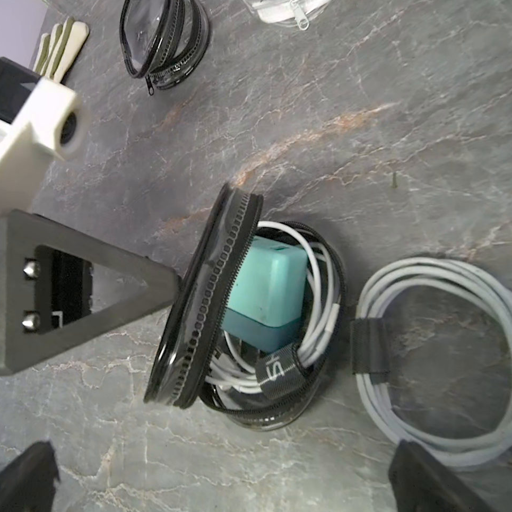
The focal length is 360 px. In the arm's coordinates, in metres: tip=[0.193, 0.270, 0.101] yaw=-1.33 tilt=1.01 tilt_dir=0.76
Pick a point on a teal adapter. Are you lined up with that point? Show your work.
Teal adapter: at (265, 294)
Going straight down, the gripper lands at: (347, 444)
Gap right in the image ≈ -0.016 m
Gap up in the image ≈ 0.059 m
Image right, in the arm's axes = (cos(yaw), sin(yaw)) = (cos(-1.33), sin(-1.33)) = (0.238, -0.971)
Image up, in the arm's axes = (-sin(yaw), cos(yaw)) = (0.971, 0.238)
Move = gap right · image right + gap up · image up = -0.016 · (0.238, -0.971) + 0.059 · (0.971, 0.238) = (0.053, 0.030) m
Target = tip + move = (0.193, 0.270) + (0.053, 0.030) = (0.246, 0.300) m
Length of the move = √(0.053² + 0.030²) = 0.061 m
Lined up (within 0.02 m)? 0.061 ≥ 0.02, so no
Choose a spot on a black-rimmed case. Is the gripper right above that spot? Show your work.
Black-rimmed case: at (237, 393)
Going straight down, the gripper lands at: (347, 444)
Gap right in the image ≈ -0.051 m
Gap up in the image ≈ 0.021 m
Image right, in the arm's axes = (cos(yaw), sin(yaw)) = (cos(-1.33), sin(-1.33)) = (0.238, -0.971)
Image up, in the arm's axes = (-sin(yaw), cos(yaw)) = (0.971, 0.238)
Move = gap right · image right + gap up · image up = -0.051 · (0.238, -0.971) + 0.021 · (0.971, 0.238) = (0.008, 0.055) m
Target = tip + move = (0.193, 0.270) + (0.008, 0.055) = (0.201, 0.325) m
Length of the move = √(0.008² + 0.055²) = 0.056 m
Lined up (within 0.02 m)? 0.056 ≥ 0.02, so no
